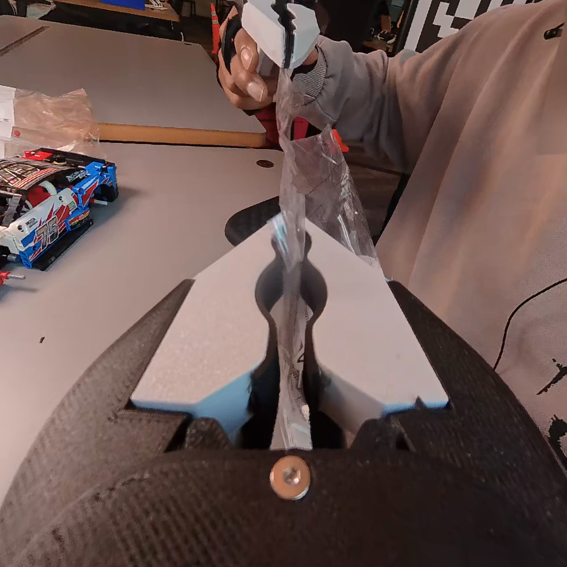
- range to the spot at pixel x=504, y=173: 28.8 cm
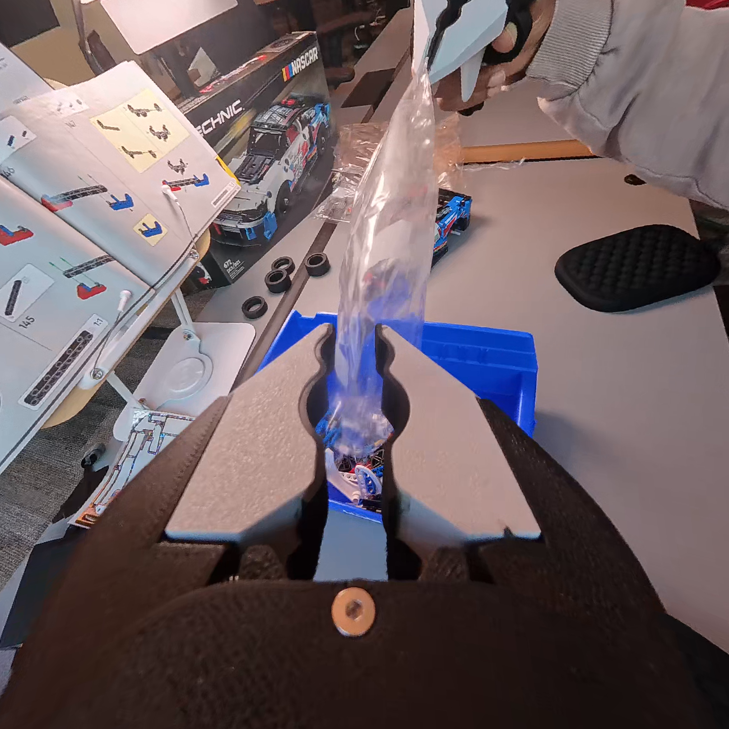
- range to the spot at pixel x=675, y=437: 38.6 cm
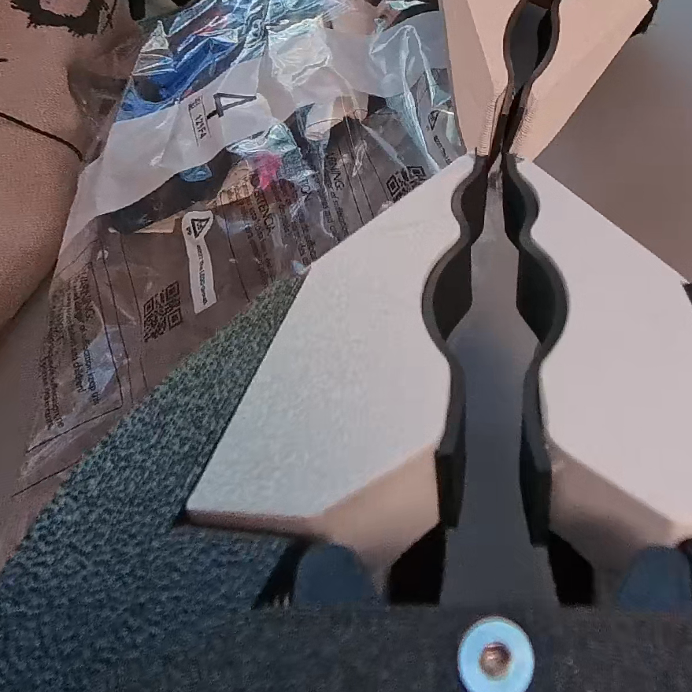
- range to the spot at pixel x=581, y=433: 7.1 cm
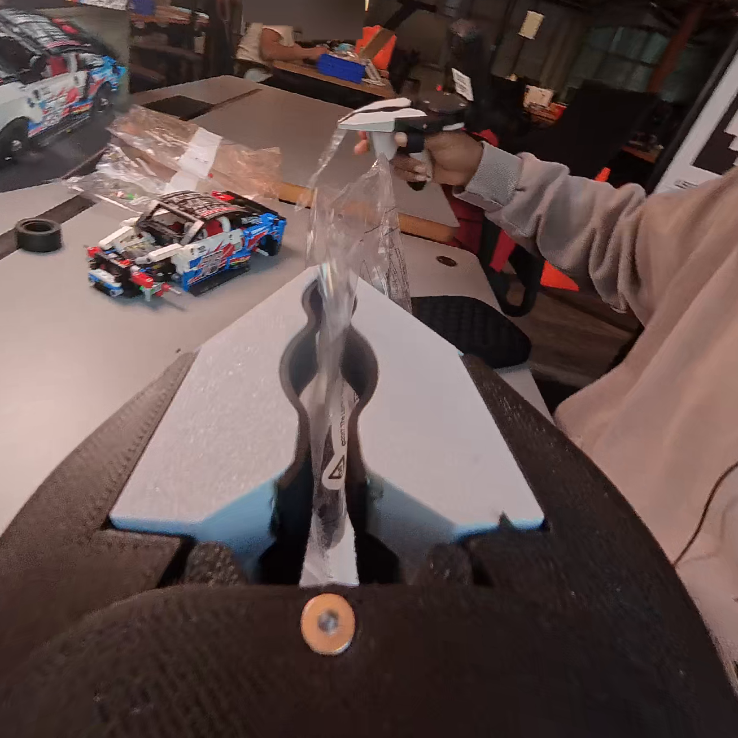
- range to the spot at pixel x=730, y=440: 31.4 cm
